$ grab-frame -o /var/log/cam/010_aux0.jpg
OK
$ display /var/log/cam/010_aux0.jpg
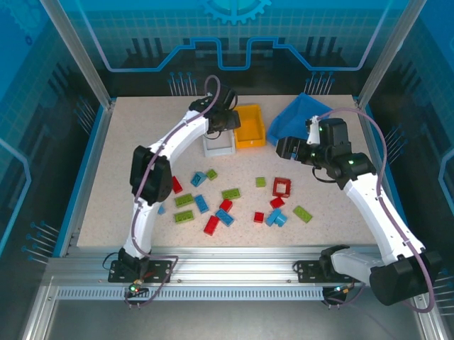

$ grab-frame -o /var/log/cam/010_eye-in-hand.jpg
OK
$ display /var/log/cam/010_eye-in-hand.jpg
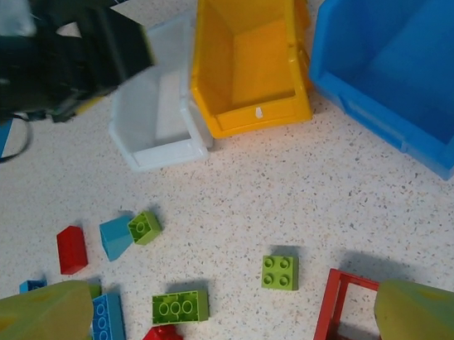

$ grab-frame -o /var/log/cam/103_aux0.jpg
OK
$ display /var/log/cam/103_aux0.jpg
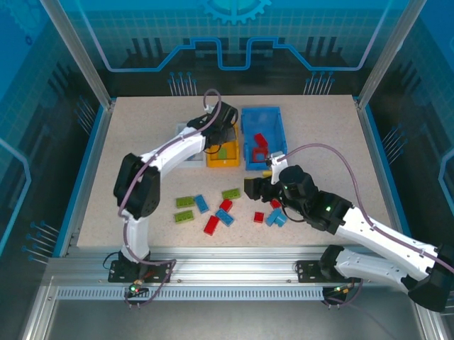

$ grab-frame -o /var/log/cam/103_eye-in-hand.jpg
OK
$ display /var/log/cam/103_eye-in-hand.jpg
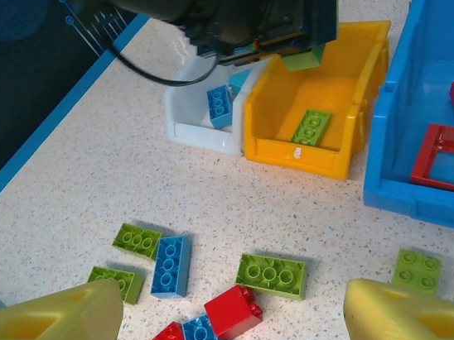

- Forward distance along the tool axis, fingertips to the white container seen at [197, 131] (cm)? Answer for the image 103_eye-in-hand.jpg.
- approximately 33.0 centimeters
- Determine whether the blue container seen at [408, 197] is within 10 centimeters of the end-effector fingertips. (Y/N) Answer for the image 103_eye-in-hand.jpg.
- N
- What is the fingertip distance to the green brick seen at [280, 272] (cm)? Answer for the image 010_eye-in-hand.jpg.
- approximately 23.3 centimeters
